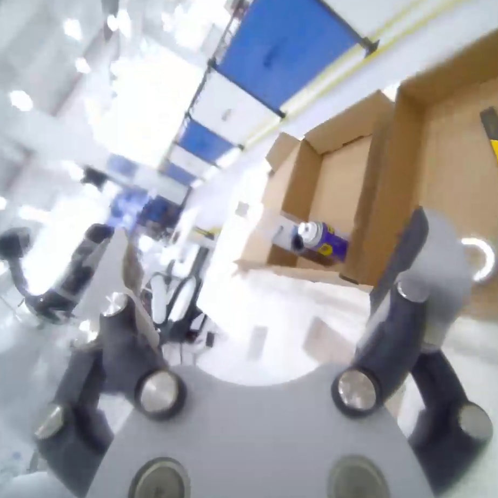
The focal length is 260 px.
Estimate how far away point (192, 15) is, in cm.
326.1
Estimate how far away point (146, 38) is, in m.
3.79
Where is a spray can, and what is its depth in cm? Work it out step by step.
Pixel: (318, 237)
Edge pixels: (317, 252), (329, 225)
Apparent span = √((329 - 317)² + (252 - 225)²) = 30 px
Real span ≈ 4.2 cm
Distance = focal length · real span / apparent span = 260 · 4.2 / 30 = 36.4 cm
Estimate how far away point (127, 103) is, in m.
4.33
